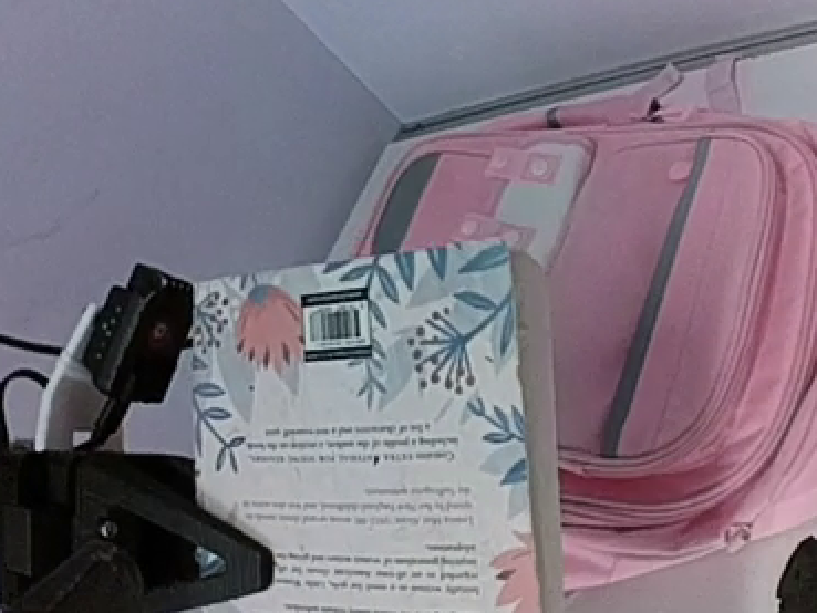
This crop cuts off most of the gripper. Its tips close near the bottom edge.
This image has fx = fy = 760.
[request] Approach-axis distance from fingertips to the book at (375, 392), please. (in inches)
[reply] around 5.1 inches
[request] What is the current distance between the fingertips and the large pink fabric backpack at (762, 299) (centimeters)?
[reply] around 32.0 centimeters
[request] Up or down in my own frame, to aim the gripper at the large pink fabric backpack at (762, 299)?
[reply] down
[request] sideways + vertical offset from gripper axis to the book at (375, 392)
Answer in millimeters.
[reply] left by 32 millimeters / down by 75 millimeters
